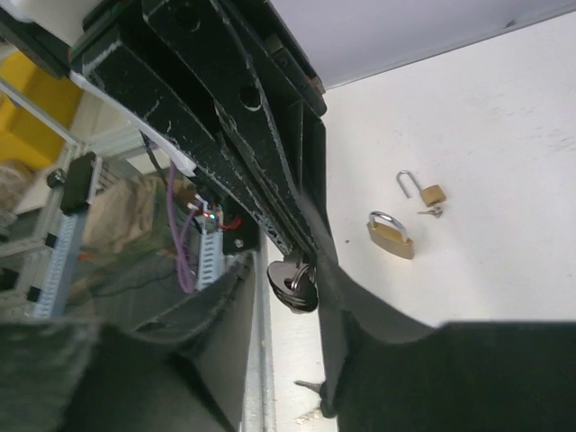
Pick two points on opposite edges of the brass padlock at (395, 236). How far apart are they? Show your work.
Real size ~ 6.6 cm
Opposite edges: (368, 223), (413, 245)
Apparent size = sqrt((413 - 368)**2 + (245 - 223)**2) = 50 px
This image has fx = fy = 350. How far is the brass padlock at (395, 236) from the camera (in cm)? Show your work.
Depth = focal length * real size / apparent size = 350 * 6.6 / 50 = 46.2 cm
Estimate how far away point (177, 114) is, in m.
0.133
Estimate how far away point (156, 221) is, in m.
0.975
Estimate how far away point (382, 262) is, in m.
0.512
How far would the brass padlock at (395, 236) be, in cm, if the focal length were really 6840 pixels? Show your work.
Depth = focal length * real size / apparent size = 6840 * 6.6 / 50 = 902.9 cm
